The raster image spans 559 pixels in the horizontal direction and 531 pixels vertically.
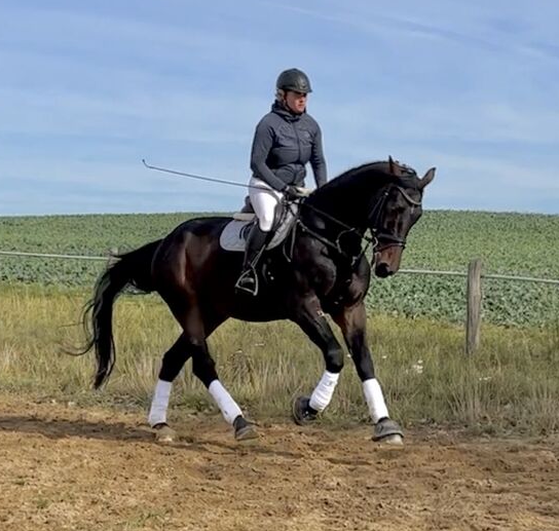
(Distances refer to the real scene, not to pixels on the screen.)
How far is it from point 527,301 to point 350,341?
14.9m

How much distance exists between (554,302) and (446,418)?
13.4 m

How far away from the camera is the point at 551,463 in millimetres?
7390

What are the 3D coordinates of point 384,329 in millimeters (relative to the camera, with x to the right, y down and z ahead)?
(1432, 866, 13493)

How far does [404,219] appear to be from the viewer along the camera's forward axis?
728cm

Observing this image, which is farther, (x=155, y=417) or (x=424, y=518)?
(x=155, y=417)

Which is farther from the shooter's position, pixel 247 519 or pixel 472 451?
pixel 472 451

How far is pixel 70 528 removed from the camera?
5.62 meters

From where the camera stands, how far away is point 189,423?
30.9 ft

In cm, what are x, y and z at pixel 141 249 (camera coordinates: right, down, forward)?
(-132, -16, 946)

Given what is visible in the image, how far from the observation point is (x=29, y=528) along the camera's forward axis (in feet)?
18.4

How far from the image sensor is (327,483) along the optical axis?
6.69 m

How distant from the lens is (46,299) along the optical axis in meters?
18.0

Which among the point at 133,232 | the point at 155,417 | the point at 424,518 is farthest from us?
the point at 133,232

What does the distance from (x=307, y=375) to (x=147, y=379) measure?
1774 mm

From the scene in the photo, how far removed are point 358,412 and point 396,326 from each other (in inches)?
186

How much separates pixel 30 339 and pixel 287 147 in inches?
260

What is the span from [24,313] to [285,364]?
6.47 m

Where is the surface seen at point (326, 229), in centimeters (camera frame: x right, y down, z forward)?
(37, -29, 787)

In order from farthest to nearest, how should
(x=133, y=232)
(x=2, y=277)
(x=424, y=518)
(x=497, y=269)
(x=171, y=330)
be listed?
(x=133, y=232), (x=497, y=269), (x=2, y=277), (x=171, y=330), (x=424, y=518)

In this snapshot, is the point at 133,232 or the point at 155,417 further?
the point at 133,232

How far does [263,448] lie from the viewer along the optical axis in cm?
807

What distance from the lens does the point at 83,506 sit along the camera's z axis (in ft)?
20.0
